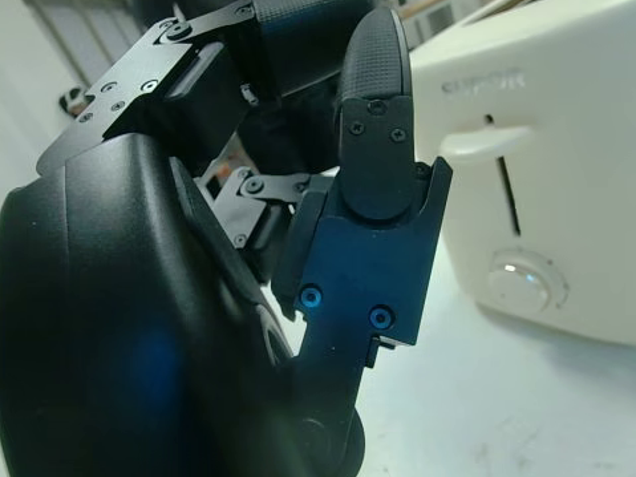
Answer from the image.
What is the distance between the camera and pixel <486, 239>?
21.6 centimetres
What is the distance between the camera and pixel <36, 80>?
185.2 centimetres
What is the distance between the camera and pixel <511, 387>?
21.4 centimetres
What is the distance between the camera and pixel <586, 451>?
17.6 centimetres
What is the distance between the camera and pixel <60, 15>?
234.7 centimetres
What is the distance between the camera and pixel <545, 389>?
20.6 centimetres
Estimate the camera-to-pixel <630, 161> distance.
15.0 centimetres
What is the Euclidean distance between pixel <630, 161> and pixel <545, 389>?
11.8 centimetres
